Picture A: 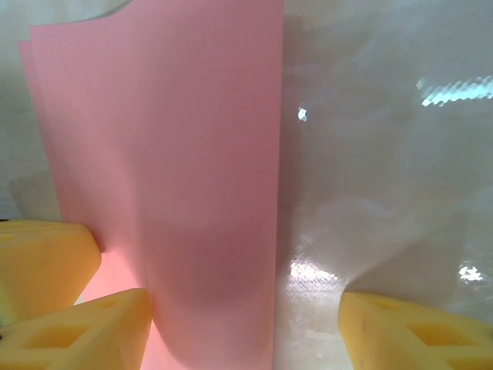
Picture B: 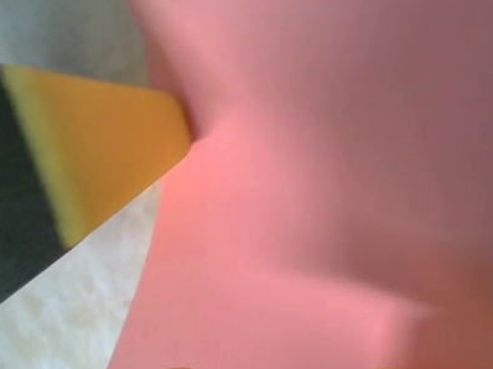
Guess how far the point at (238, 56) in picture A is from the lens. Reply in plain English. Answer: The range from the camera to the point at (238, 56) in picture A is 75 mm.
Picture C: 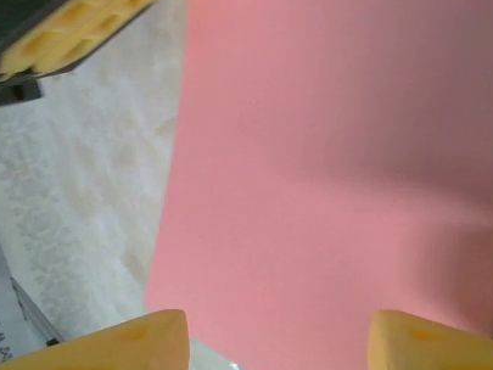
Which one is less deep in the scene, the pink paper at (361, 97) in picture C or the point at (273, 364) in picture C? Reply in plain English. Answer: Of the pink paper at (361, 97) in picture C and the point at (273, 364) in picture C, the one in front from the camera's view is the pink paper at (361, 97) in picture C.
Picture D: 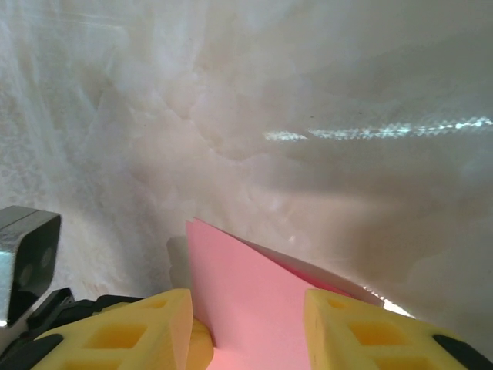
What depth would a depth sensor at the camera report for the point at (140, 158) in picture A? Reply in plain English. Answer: The distance between the lens and the point at (140, 158) in picture A is 91 mm.
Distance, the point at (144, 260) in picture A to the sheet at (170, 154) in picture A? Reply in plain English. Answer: Between the point at (144, 260) in picture A and the sheet at (170, 154) in picture A, the distance is 40 mm.
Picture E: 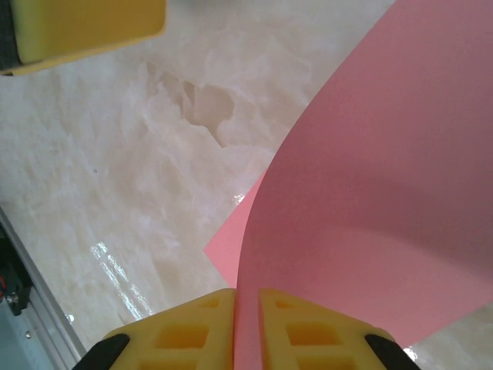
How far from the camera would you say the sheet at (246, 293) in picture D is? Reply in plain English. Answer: The sheet at (246, 293) in picture D has a depth from the camera of 136 mm.
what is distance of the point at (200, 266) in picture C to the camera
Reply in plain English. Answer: The point at (200, 266) in picture C lies at roughly 185 mm from the camera.
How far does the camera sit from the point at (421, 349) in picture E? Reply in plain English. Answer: The camera's distance to the point at (421, 349) in picture E comes out to 121 mm.
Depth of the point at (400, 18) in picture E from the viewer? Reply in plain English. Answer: The range from the camera to the point at (400, 18) in picture E is 111 mm.
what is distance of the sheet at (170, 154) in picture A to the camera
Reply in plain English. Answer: The camera is separated from the sheet at (170, 154) in picture A by 87 mm.
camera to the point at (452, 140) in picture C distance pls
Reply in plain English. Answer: The camera sees the point at (452, 140) in picture C at a depth of 84 mm.
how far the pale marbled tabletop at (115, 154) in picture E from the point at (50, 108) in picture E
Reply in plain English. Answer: The point at (50, 108) in picture E lies at a distance from the pale marbled tabletop at (115, 154) in picture E of about 103 mm.
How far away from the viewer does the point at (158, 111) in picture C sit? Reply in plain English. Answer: The point at (158, 111) in picture C has a depth from the camera of 172 mm.
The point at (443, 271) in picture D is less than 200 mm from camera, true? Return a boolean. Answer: True
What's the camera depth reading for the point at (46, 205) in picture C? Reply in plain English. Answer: In camera coordinates, the point at (46, 205) in picture C has a depth of 375 mm.
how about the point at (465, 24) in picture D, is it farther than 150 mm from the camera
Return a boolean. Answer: False
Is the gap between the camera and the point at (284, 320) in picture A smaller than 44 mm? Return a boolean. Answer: False
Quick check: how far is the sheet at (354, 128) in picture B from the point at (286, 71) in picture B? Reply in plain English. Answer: A straight line from the sheet at (354, 128) in picture B to the point at (286, 71) in picture B would be 18 mm long.
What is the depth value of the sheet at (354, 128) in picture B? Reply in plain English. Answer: Seen from the camera, the sheet at (354, 128) in picture B lies at a depth of 89 mm.
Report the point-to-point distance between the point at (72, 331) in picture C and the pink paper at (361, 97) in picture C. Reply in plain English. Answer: As the crow flies, the point at (72, 331) in picture C to the pink paper at (361, 97) in picture C is 433 mm.
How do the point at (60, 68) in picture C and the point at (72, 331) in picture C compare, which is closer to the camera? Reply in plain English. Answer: Checking the point at (60, 68) in picture C against the point at (72, 331) in picture C, the one with less depth is the point at (60, 68) in picture C.
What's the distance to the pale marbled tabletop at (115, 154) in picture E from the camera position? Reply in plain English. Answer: Measured from the camera, the pale marbled tabletop at (115, 154) in picture E is 220 mm away.
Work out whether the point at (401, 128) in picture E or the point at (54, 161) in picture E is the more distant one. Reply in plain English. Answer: Looking at the point at (401, 128) in picture E and the point at (54, 161) in picture E, the one further back is the point at (54, 161) in picture E.
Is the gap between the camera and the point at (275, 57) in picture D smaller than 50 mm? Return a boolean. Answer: False
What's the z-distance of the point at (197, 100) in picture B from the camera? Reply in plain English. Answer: The point at (197, 100) in picture B lies at roughly 117 mm from the camera.
